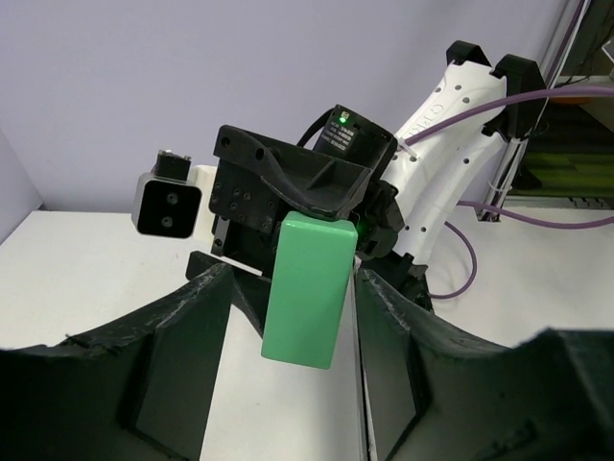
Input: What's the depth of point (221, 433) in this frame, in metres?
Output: 0.487
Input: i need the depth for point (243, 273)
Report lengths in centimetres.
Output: 23.0
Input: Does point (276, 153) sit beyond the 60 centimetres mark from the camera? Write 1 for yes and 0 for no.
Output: 0
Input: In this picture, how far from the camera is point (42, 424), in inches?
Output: 2.0
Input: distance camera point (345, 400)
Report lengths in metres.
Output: 0.521
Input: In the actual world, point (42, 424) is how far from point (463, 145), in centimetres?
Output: 48.3
